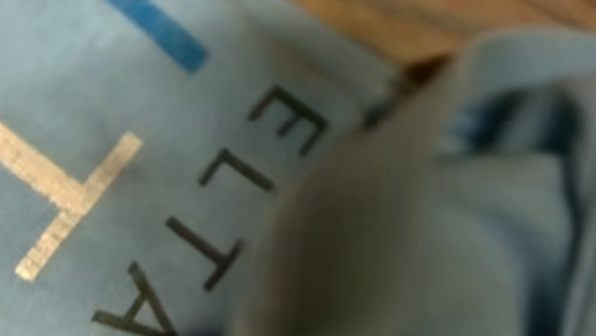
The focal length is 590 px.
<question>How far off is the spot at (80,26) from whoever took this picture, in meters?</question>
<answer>0.105 meters.</answer>
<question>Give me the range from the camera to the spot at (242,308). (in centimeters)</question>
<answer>10.1 centimeters.</answer>
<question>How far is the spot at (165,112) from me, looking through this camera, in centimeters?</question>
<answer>10.7 centimeters.</answer>
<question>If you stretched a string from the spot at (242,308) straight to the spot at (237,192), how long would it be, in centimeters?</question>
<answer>2.1 centimeters.</answer>
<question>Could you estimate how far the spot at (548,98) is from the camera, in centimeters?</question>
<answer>11.0 centimeters.</answer>
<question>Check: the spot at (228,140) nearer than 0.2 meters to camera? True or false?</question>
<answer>True.</answer>
